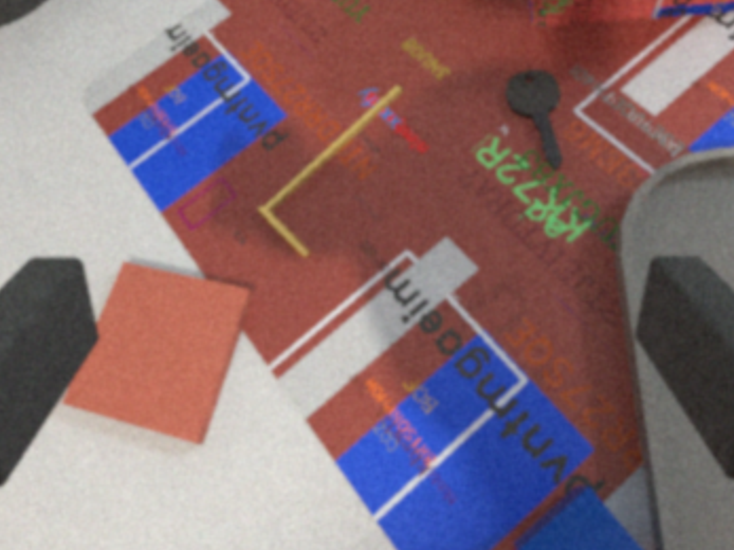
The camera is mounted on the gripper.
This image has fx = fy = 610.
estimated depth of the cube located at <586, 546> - 171 millimeters
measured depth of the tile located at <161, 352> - 232 millimeters
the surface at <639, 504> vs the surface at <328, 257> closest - the surface at <639, 504>
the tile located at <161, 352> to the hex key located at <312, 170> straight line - 90 millimeters
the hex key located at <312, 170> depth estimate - 247 millimeters
